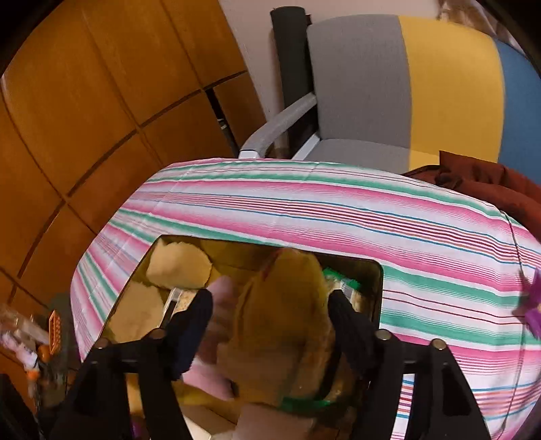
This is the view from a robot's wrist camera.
Q: In this picture, how far from the camera is point 234,178? Report lengths in m. Roughly is fine.
A: 0.38m
Q: If I'm looking through this camera, how far away is point 265,187? Report lengths in m. Roughly is fine.
A: 0.33m
Q: What distance is point 244,219 from the camera at? Report lengths in m. Roughly is fine.
A: 0.30m
Q: Pick the nearer of point 234,197 and point 363,112.
A: point 234,197
Q: is point 159,315 nearer to camera compared to point 150,163
(Y/N)
A: Y
Q: Say how far point 159,315 is from point 363,112. Report lengths in m. Roughly is fine.
A: 0.82m
